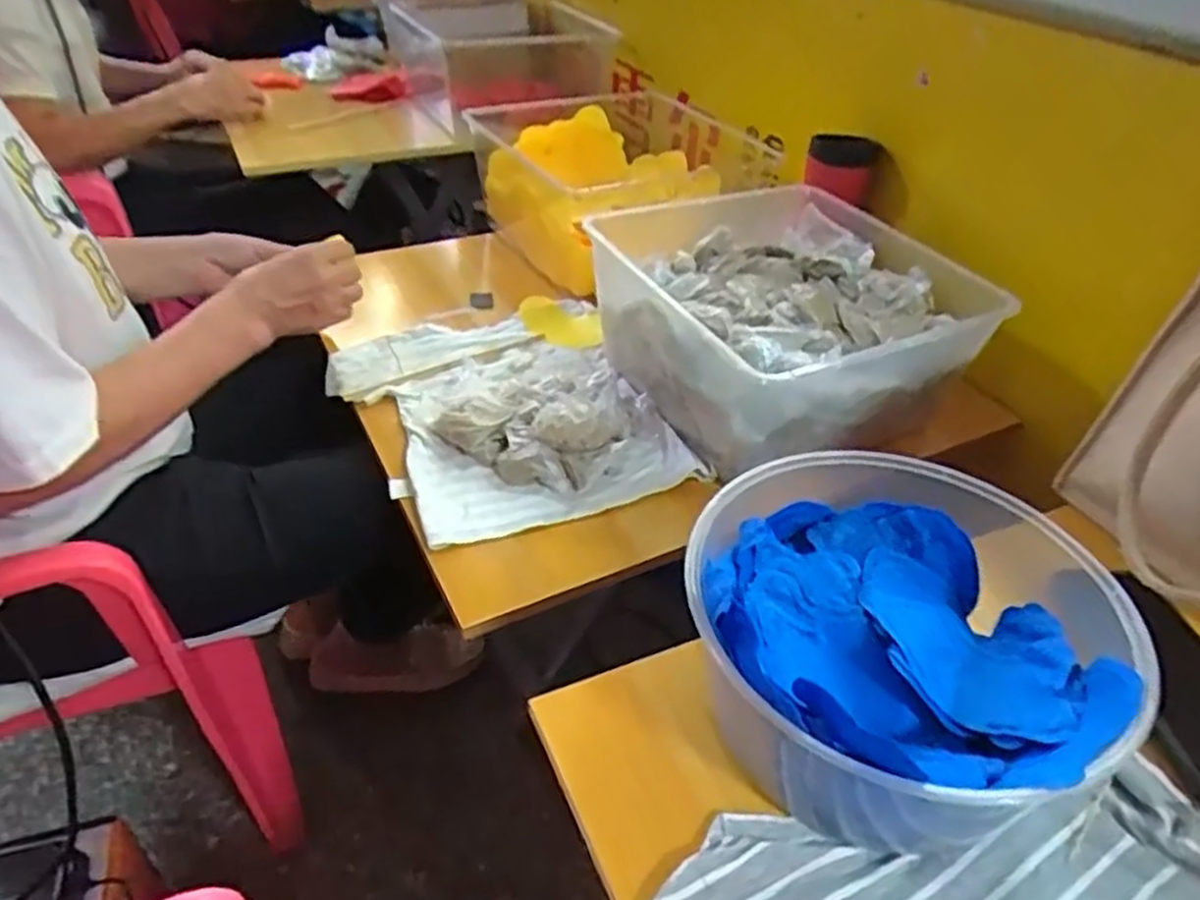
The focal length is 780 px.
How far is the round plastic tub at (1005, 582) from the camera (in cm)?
43.3
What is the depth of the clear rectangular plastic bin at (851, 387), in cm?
75.6
